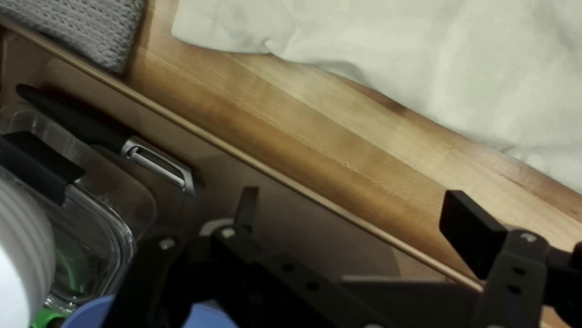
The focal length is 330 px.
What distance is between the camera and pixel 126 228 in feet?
0.744

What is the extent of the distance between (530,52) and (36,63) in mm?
350

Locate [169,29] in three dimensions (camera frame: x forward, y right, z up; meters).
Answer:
(0.245, -0.089, 0.099)

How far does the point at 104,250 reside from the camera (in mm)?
292

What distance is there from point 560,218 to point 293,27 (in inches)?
8.78

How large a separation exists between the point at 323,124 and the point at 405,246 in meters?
0.105

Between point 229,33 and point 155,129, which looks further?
point 155,129

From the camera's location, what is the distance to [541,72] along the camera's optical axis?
18.9 centimetres

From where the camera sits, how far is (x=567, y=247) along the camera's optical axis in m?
0.236

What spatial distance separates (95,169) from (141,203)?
46 mm

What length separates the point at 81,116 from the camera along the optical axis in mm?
245

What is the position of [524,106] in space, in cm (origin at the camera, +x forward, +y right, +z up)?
(19.5, 13.6, 3.3)

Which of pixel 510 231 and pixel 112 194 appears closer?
pixel 510 231

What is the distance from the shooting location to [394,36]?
20.5 centimetres

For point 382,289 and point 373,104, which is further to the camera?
point 373,104

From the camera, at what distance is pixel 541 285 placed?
0.087m

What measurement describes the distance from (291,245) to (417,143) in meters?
0.133

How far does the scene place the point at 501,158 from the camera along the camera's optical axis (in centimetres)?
22.4

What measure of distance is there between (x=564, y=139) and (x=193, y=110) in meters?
0.247

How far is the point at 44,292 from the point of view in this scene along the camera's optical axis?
8.24 inches

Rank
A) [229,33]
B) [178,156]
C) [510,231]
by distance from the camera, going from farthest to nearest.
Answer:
[178,156] > [229,33] > [510,231]

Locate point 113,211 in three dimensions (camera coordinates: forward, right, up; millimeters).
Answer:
(227, -121, -32)

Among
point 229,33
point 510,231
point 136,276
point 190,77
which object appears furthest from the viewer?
point 190,77
